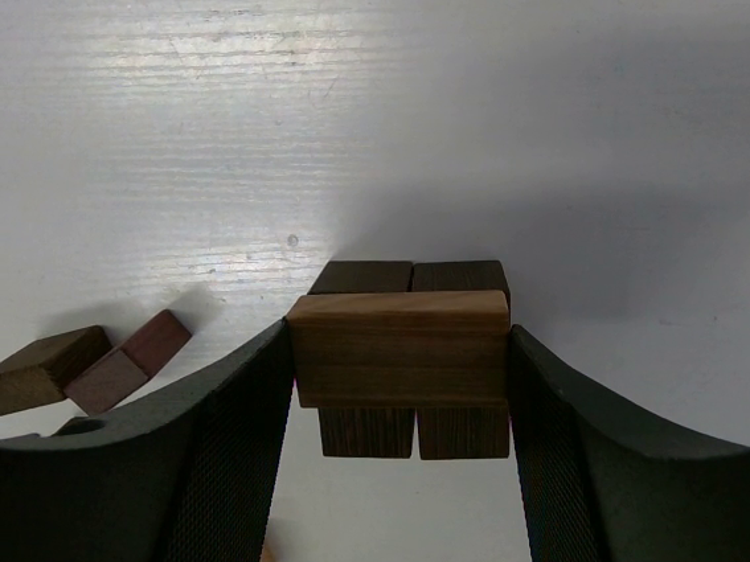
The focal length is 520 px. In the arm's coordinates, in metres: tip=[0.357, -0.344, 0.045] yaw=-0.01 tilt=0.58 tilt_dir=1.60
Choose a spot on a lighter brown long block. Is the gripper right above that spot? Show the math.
Lighter brown long block: pixel (396, 364)
Where the gripper would land: (400, 329)
Gap right in the picture ≈ 0.000 m
Gap up in the picture ≈ -0.007 m
Picture right, in the arm's axes = (cos(yaw), sin(yaw)) = (cos(-0.01), sin(-0.01)) = (1.000, -0.010)
Picture up, in the arm's axes = (-sin(yaw), cos(yaw)) = (0.010, 1.000)
Move = gap right × picture right + gap up × picture up = 0.000 × (1.000, -0.010) + (-0.007) × (0.010, 1.000) = (0.000, -0.007) m
Goal = tip + move = (0.357, -0.344) + (0.000, -0.007) = (0.357, -0.351) m
Length of the move = √(0.000² + (-0.007)²) = 0.007 m
Lined up (within 0.02 m)? 0.007 < 0.02, so yes
